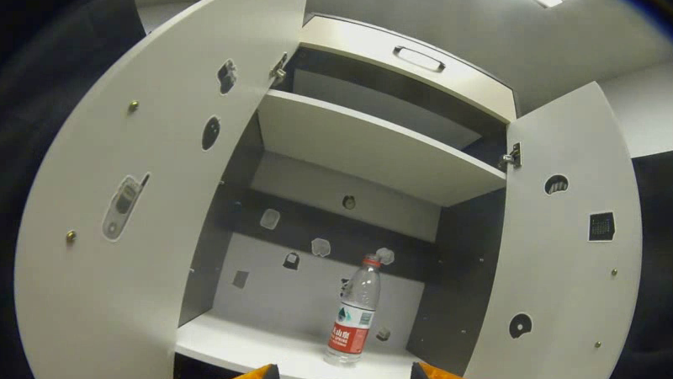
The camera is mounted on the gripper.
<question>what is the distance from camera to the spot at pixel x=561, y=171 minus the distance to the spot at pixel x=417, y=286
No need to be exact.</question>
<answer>Approximately -0.30 metres</answer>
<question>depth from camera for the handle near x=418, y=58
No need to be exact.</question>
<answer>Approximately 0.51 metres</answer>
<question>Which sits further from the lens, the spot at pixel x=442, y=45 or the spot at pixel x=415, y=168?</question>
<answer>The spot at pixel x=442, y=45</answer>
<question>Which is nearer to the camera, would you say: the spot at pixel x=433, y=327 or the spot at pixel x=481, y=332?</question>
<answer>The spot at pixel x=481, y=332</answer>
